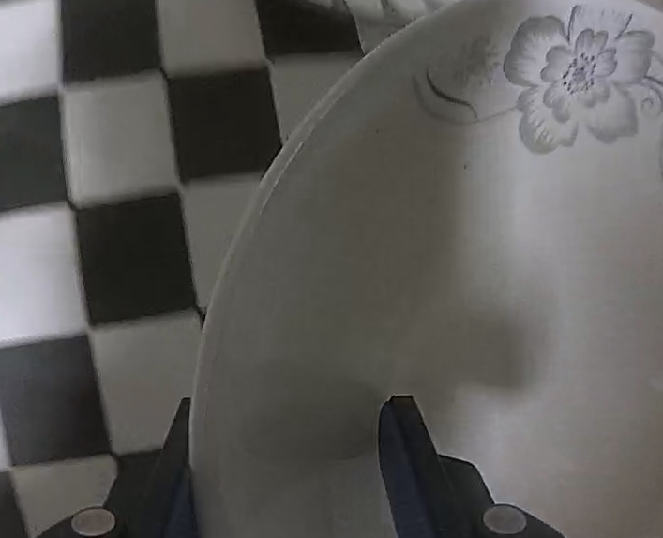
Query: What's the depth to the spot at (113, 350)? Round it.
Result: The camera is 21 cm from the spot at (113, 350).
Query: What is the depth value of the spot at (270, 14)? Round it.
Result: I'd say 24 cm.
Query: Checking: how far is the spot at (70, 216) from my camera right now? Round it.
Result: About 21 cm from the camera.
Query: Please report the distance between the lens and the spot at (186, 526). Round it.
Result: 9 cm, roughly.
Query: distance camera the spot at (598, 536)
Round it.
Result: Close to 16 cm.
